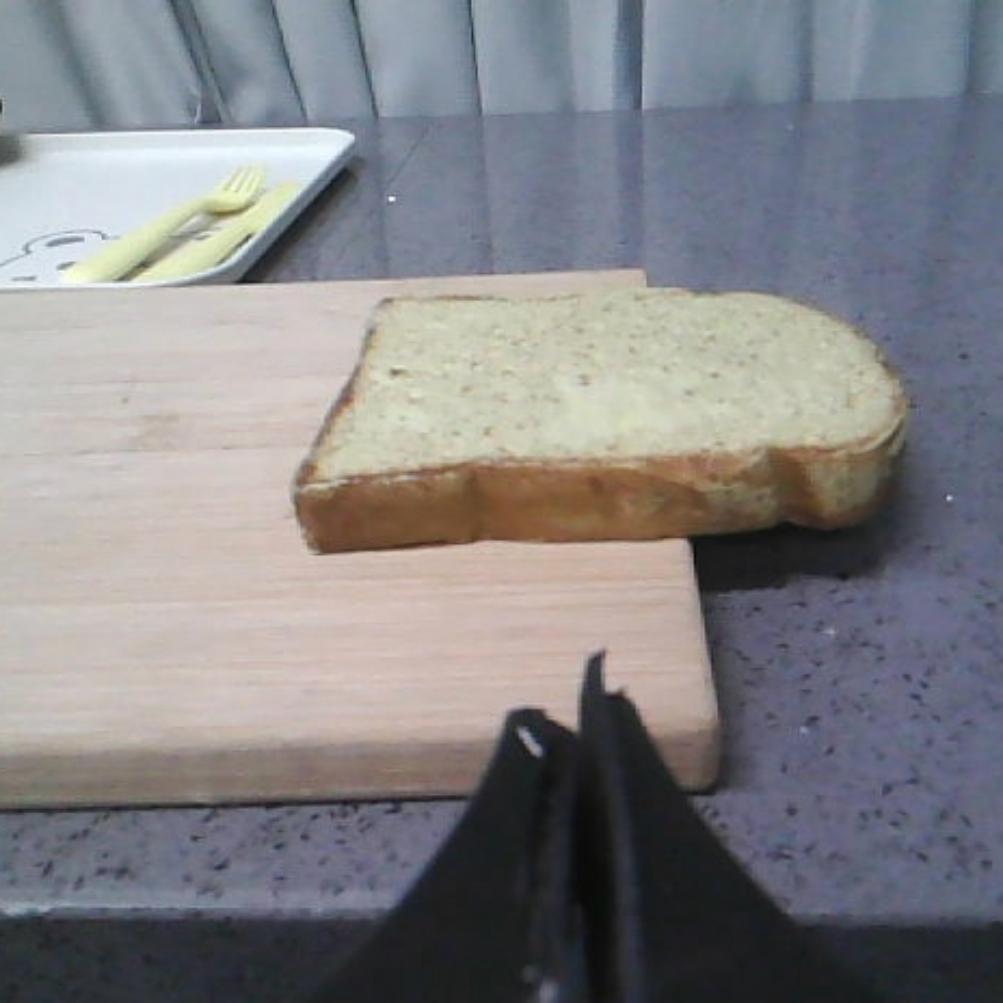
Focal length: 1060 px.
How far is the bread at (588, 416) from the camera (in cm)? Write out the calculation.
True size ~ 14.1 cm
Endpoints: (324, 427), (907, 403)
Apparent size = sqrt((907 - 324)**2 + (427 - 403)**2) = 583 px
Depth = focal length * true size / apparent size = 1060 * 14.1 / 583 = 25.6 cm
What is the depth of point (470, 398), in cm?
26.6
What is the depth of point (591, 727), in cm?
10.6
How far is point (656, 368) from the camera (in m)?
0.28
